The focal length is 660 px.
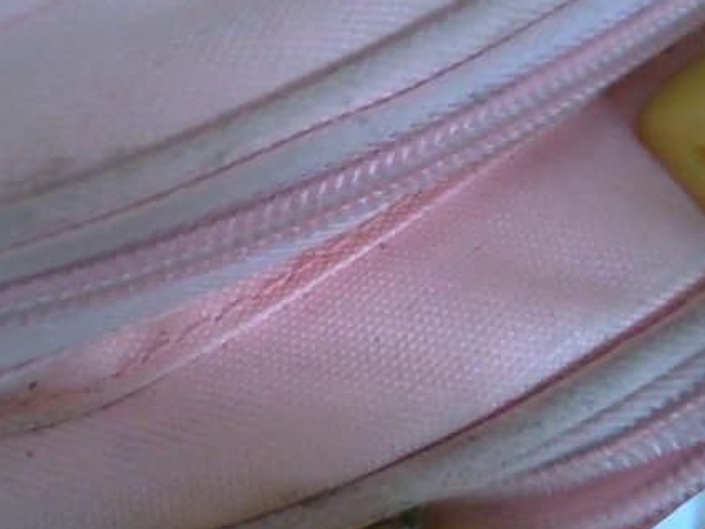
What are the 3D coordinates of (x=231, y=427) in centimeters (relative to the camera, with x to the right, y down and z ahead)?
(-1.3, 1.7, 7.0)

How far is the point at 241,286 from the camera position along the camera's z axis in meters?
0.070

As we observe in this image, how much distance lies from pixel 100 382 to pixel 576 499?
5.6 cm

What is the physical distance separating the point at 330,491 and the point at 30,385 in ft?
0.114

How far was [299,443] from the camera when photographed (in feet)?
0.226

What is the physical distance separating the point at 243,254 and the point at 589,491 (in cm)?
4.8

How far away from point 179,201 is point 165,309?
0.012m

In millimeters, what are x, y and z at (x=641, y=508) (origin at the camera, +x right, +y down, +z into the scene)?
(34, 29, 75)

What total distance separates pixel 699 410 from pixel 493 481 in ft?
0.076

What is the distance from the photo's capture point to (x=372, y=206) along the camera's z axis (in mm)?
69

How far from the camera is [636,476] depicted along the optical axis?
74 millimetres

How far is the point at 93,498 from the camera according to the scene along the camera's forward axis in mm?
69

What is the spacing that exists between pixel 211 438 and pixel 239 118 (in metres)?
0.034

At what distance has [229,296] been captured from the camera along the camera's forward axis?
0.071m

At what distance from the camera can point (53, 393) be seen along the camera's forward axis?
2.81 inches

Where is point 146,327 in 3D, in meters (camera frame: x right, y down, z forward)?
(-0.022, 0.007, 0.071)

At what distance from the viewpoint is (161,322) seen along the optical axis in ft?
0.232

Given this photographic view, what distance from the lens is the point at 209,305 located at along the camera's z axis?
7.1 cm
